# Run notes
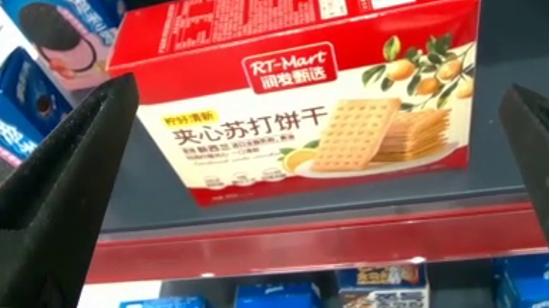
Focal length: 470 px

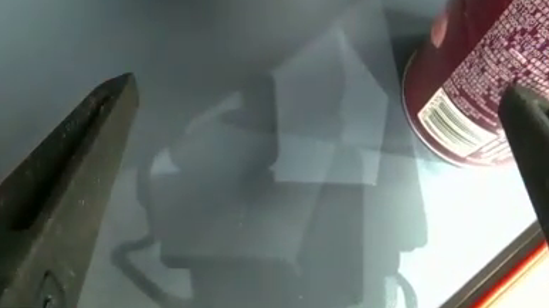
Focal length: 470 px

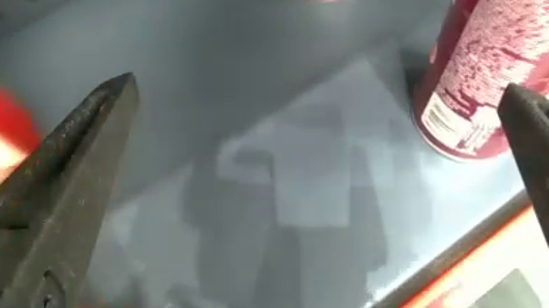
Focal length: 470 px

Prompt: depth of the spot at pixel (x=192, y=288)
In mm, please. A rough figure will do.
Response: 256 millimetres.

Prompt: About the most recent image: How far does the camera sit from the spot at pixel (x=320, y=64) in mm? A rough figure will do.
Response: 302 millimetres.

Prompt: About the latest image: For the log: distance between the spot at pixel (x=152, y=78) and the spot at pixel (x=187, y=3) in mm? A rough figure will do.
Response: 65 millimetres.

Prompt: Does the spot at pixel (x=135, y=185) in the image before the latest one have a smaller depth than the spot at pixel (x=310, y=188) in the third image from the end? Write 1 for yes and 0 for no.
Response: 1

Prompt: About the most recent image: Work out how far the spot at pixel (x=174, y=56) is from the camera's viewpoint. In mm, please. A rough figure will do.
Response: 314 millimetres.

